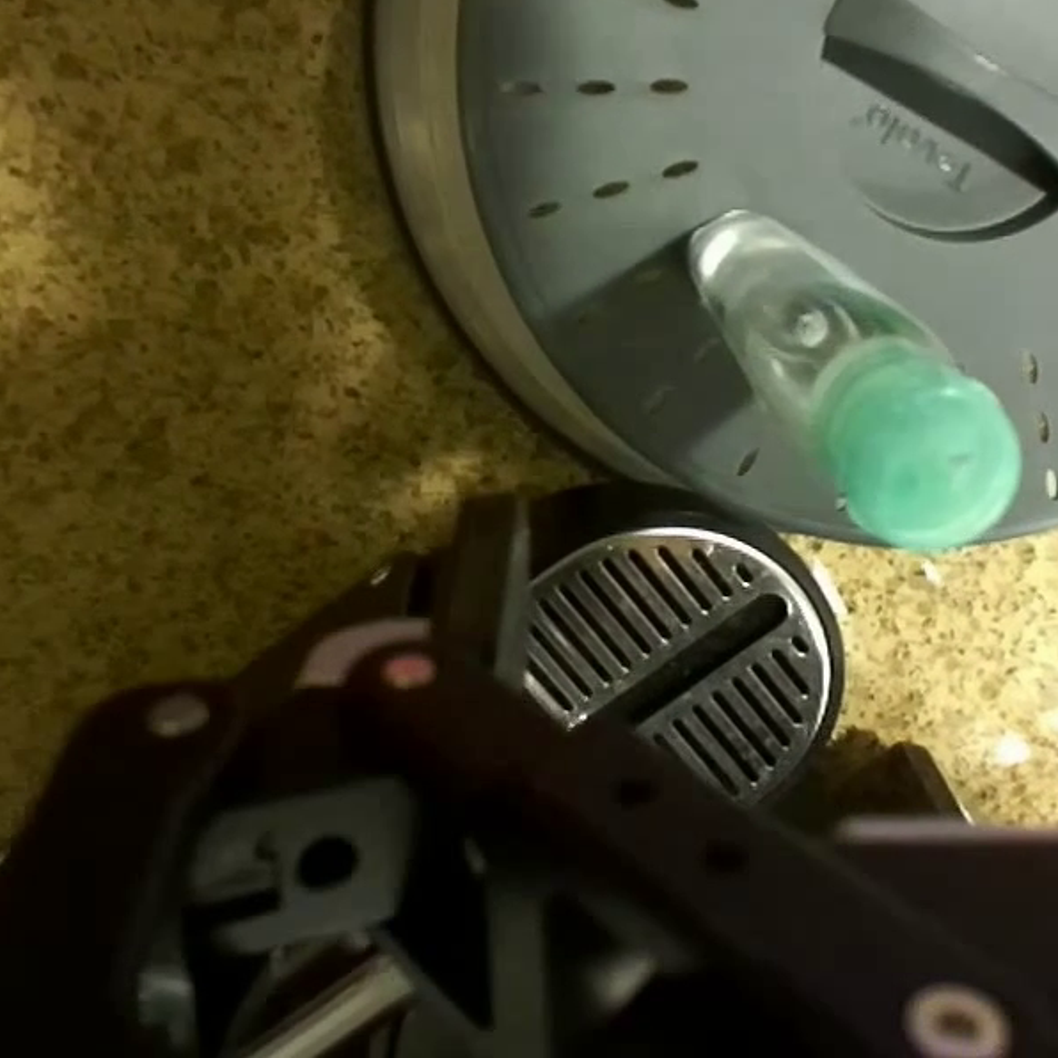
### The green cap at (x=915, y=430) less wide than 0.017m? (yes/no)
No.

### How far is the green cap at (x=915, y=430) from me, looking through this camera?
16.7cm.

